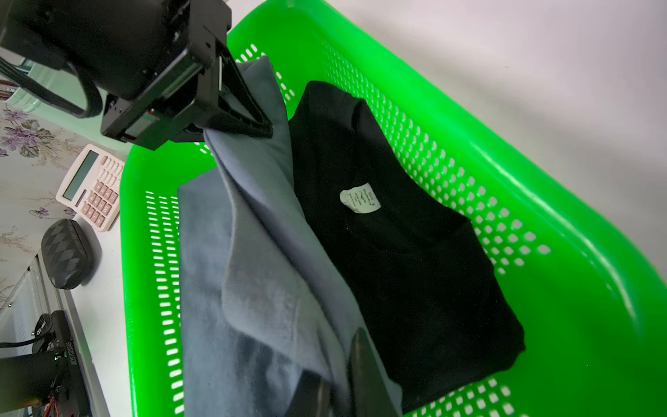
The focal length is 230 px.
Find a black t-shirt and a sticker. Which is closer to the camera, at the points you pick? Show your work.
Black t-shirt: pixel (406, 254), depth ≈ 18.0 cm
Sticker: pixel (360, 198), depth ≈ 21.4 cm
Comparison: 18.0 < 21.4
Answer: black t-shirt
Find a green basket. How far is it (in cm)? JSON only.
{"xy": [584, 291], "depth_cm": 11.0}
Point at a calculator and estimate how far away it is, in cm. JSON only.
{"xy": [89, 191], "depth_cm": 44.1}
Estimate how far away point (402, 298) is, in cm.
18.0
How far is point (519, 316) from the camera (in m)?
0.151
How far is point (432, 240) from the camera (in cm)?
17.9
